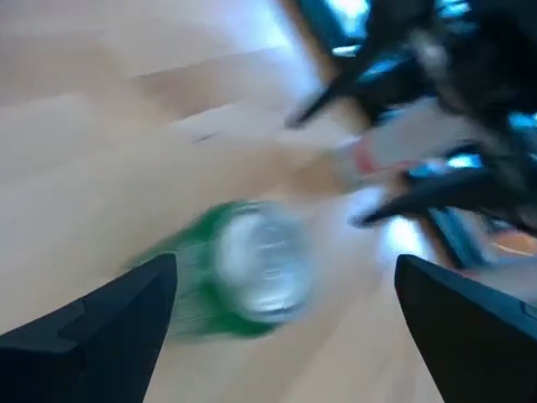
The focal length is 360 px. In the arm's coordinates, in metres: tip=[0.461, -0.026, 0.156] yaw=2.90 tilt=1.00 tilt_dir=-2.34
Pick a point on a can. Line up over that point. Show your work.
Can: pixel (243, 269)
Spot straight below the gripper: (189, 300)
Offset right in the picture ≈ 0.015 m
Offset up in the picture ≈ 0.012 m
Picture right, in the arm's axes = (cos(yaw), sin(yaw)) = (cos(2.90), sin(2.90)) = (-0.971, 0.239)
Picture up, in the arm's axes = (-sin(yaw), cos(yaw)) = (-0.239, -0.971)
Move = offset right × picture right + offset up × picture up = 0.015 × (-0.971, 0.239) + 0.012 × (-0.239, -0.971) = (-0.017, -0.008) m
New position = tip + move = (0.461, -0.026) + (-0.017, -0.008) = (0.444, -0.034) m
Length of the move = √((-0.017)² + (-0.008)²) = 0.019 m
Already lined up (within 0.02 m)? 0.019 < 0.02, so yes
